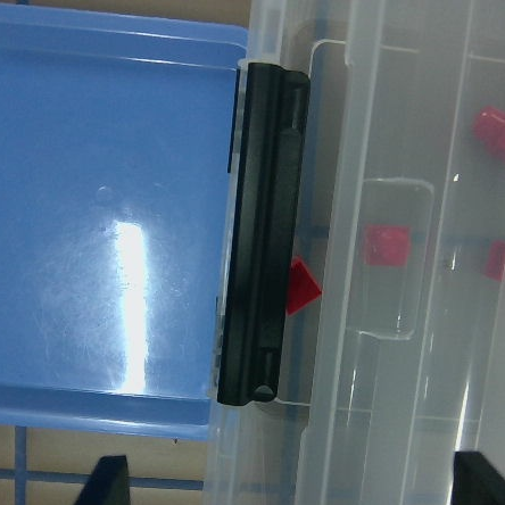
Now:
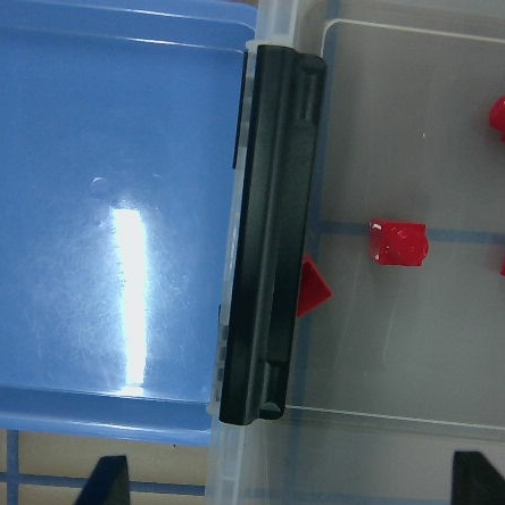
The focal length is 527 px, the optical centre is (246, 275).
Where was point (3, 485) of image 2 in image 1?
[12, 482]
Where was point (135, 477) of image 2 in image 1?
[137, 473]
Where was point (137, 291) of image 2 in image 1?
[139, 294]
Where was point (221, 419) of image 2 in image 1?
[219, 401]
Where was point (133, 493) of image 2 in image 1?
[134, 489]
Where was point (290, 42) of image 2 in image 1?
[277, 60]
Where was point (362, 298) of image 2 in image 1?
[351, 299]
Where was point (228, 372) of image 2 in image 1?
[224, 358]
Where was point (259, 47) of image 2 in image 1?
[250, 64]
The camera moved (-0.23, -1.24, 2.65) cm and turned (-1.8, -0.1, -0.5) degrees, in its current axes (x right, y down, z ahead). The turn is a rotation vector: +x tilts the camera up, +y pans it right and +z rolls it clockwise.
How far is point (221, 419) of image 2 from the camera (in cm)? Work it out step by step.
In image 1: (219, 401)
Lens distortion: small
Without the rotation = (219, 401) rotated by (1.8, 0.1, 0.5) degrees = (219, 383)
Shift in y = 383 - 419 = -36 px
Pixels from centre = 383 - 275 = 108 px
Depth = (focal length * move down - pixels from centre * move ahead) / shift = (527 * (-1.24) - 108 * 2.65) / (-36) = (-653.48 - 286.2) / (-36) = -939.68 / (-36) = 26.1 cm
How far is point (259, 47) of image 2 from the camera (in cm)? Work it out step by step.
In image 1: (250, 64)
Lens distortion: small
Without the rotation = (250, 64) rotated by (1.8, 0.1, 0.5) degrees = (253, 45)
Shift in x = 253 - 259 = -6 px, too small to triangulate
Depth by eye: about 23.2 cm
